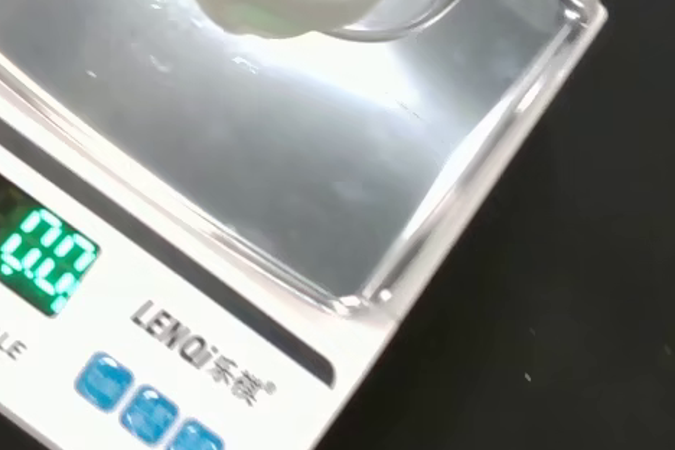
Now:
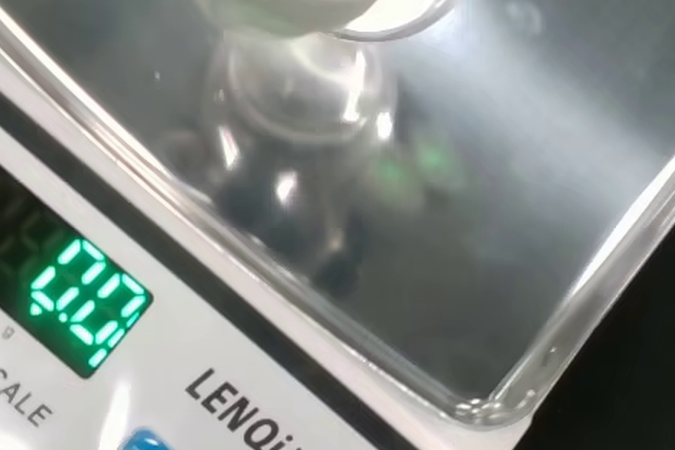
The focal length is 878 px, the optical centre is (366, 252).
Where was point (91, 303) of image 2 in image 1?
[50, 260]
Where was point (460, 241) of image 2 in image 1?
[333, 188]
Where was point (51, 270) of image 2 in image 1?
[16, 236]
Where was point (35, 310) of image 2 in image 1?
[5, 269]
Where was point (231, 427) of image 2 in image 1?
[168, 345]
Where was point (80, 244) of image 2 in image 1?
[38, 214]
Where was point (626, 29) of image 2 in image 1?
[451, 28]
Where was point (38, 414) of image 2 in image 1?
[15, 349]
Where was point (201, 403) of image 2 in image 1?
[143, 328]
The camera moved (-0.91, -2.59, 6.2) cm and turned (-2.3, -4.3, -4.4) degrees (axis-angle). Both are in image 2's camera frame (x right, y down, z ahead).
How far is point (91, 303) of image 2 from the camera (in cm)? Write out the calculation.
Same point in image 1: (50, 260)
Lens distortion: small
With the camera's turn undone = (50, 260) rotated by (2.3, 4.3, 4.4) degrees = (124, 204)
Shift in y = 204 - 303 = -99 px
Pixels from centre = 204 - 252 = -48 px
Depth = (focal length × move down - pixels from centre × move ahead) / shift = (878 × (-2.59) - (-48) × 6.2) / (-99) = (-2274.02 - (-297.6)) / (-99) = -1976.42 / (-99) = 20.0 cm
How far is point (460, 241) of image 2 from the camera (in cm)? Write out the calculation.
Same point in image 1: (333, 188)
Lens distortion: small
With the camera's turn undone = (333, 188) rotated by (2.3, 4.3, 4.4) degrees = (405, 153)
Shift in y = 153 - 241 = -88 px
Pixels from centre = 153 - 252 = -99 px
Depth = (focal length × move down - pixels from centre × move ahead) / shift = (878 × (-2.59) - (-99) × 6.2) / (-88) = (-2274.02 - (-613.8)) / (-88) = -1660.22 / (-88) = 18.9 cm
